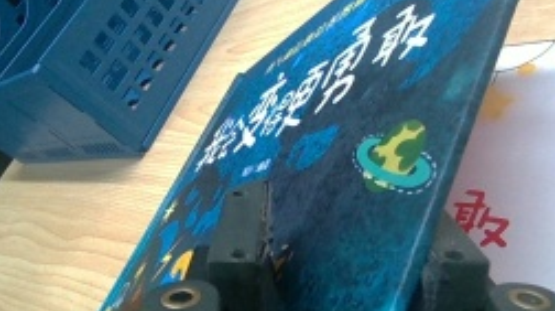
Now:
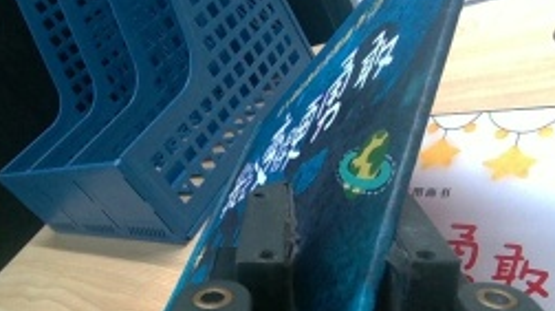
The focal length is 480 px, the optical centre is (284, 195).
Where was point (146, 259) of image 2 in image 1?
[104, 178]
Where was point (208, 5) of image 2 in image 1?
out of view
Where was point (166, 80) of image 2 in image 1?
out of view
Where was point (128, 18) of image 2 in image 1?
out of view
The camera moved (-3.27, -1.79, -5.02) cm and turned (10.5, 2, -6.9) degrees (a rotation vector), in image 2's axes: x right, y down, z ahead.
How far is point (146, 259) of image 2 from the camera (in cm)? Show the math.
In image 1: (104, 178)
Lens distortion: small
Without the rotation = (104, 178) rotated by (-10.5, -2, 6.9) degrees = (82, 244)
Shift in x = 82 - 146 = -64 px
Pixels from centre = 82 - 284 = -202 px
Depth = (focal length * move right - pixels from centre * move ahead) / shift = (480 * (-3.27) - (-202) * (-5.02)) / (-64) = (-1569.6 - 1014.04) / (-64) = -2583.64 / (-64) = 40.4 cm
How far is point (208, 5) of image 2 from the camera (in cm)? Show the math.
In image 1: out of view, so can't triangulate
Depth by eye ~ 40.3 cm
